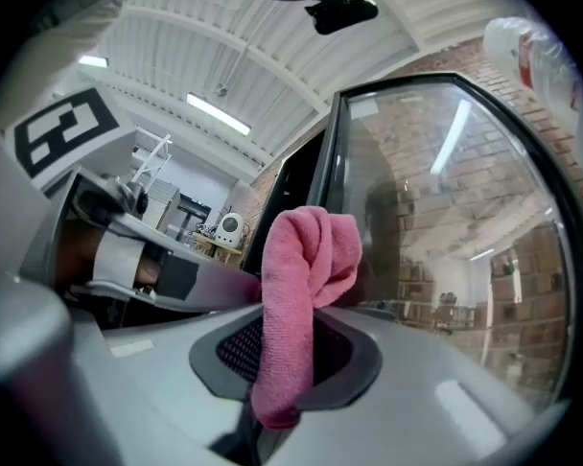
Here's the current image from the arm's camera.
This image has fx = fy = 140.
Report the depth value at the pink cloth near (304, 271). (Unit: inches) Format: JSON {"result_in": 3.5}
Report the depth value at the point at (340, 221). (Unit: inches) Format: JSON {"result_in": 4.2}
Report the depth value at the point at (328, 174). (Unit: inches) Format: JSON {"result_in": 7.4}
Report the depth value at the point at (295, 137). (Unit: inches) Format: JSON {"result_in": 79.5}
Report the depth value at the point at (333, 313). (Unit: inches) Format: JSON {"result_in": 3.2}
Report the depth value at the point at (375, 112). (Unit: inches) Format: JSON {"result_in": 9.5}
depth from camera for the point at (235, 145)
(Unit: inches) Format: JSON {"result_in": 105.7}
